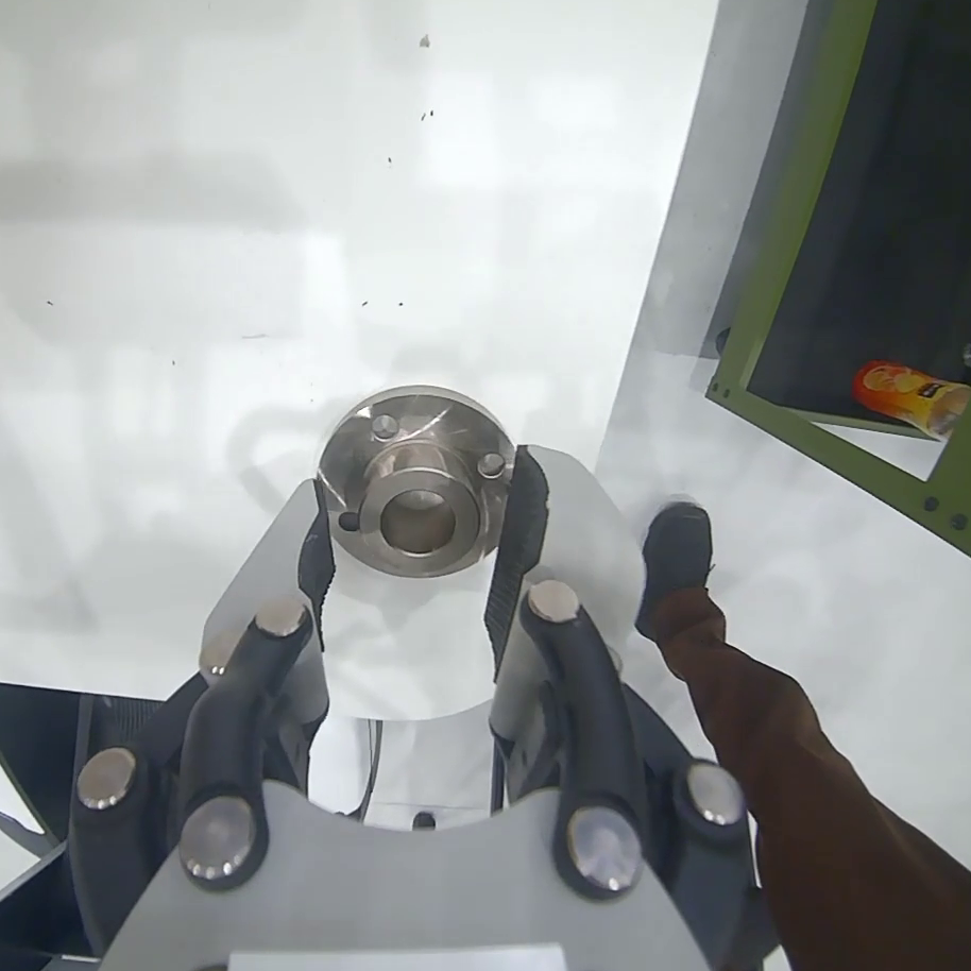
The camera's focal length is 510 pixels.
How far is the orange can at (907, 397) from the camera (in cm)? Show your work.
Real size ≈ 6.2 cm
Edge pixels: (897, 420), (919, 371)
Apparent size = sqrt((919 - 897)^2 + (420 - 371)^2) = 54 px
Depth = focal length * real size / apparent size = 510 * 6.2 / 54 = 58.6 cm
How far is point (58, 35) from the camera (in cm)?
10.0
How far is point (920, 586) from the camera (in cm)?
95.1
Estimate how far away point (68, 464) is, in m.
0.14
